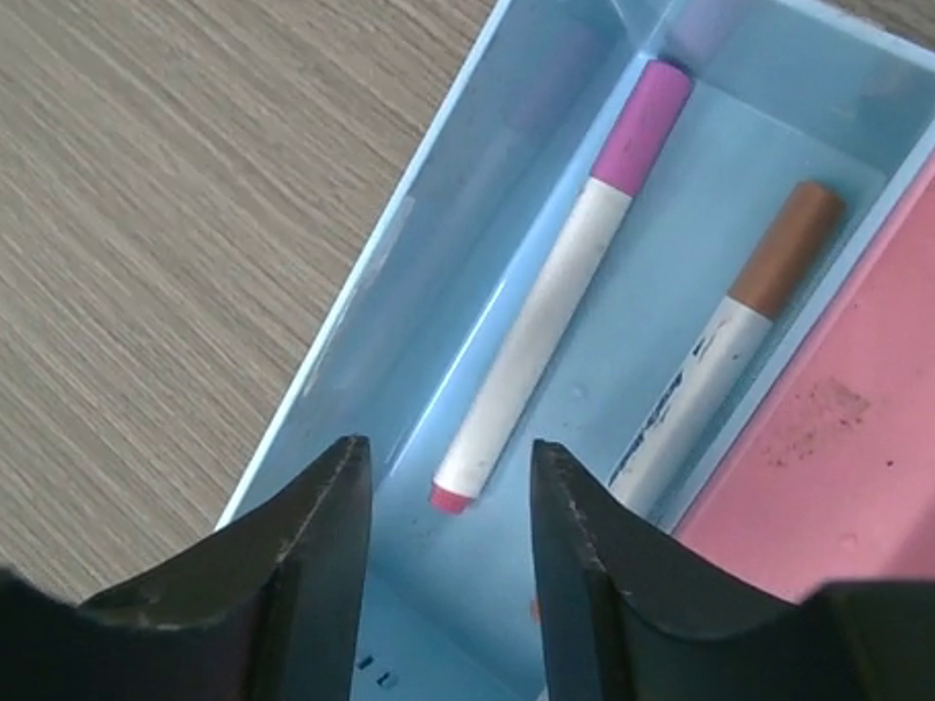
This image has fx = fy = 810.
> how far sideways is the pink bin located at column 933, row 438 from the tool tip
right by 10.9 cm
